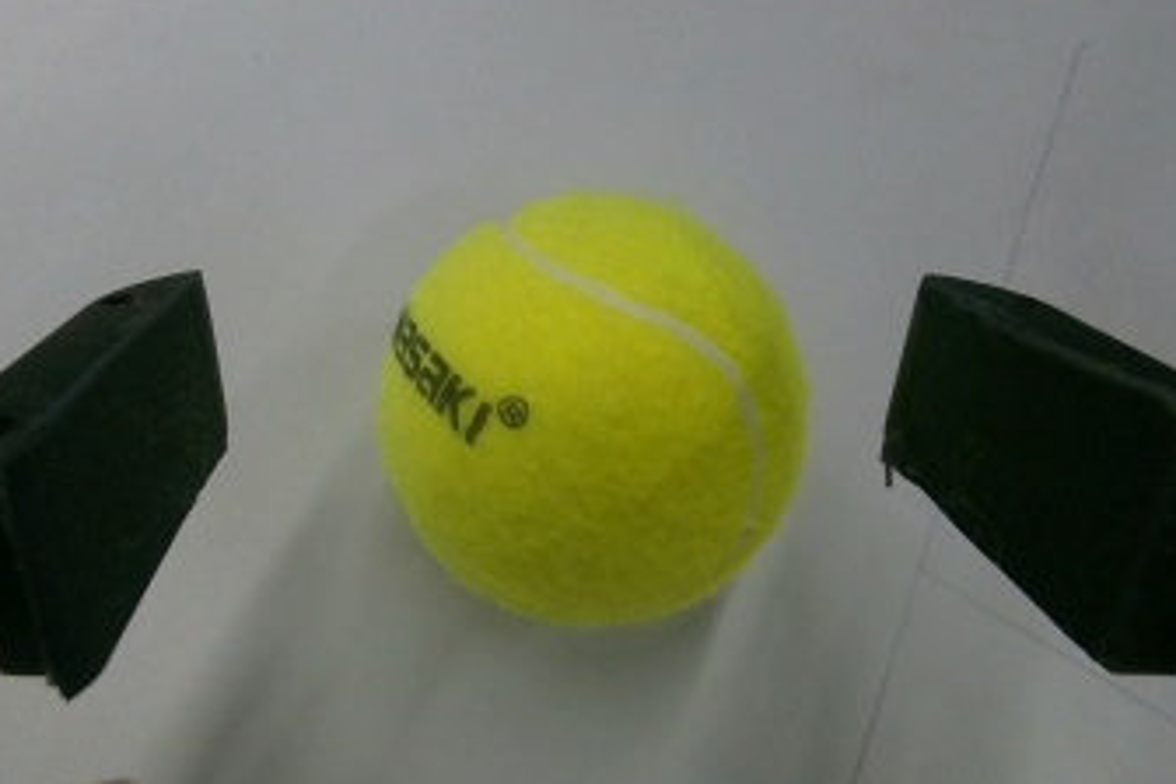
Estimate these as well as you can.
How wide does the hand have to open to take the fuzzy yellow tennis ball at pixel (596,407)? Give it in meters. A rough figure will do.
0.06
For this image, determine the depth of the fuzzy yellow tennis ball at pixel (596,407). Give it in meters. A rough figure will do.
0.09
